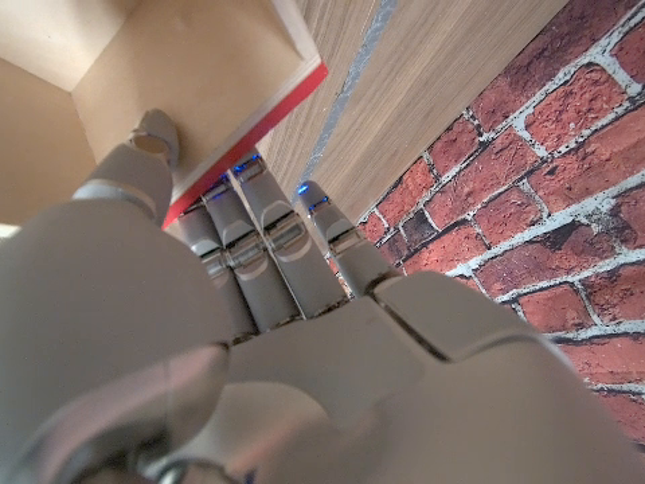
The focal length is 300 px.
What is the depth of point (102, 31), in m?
0.147
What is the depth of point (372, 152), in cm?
44.5
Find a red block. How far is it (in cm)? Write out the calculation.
Pixel: (622, 358)
Opposite edges: (629, 336), (629, 382)
Size in the image = 382 - 336 = 46 px
True size ~ 5.7 cm
Distance = focal length * true size / size in the image = 300 * 5.7 / 46 = 37.2 cm
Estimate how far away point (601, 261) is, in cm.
37.3
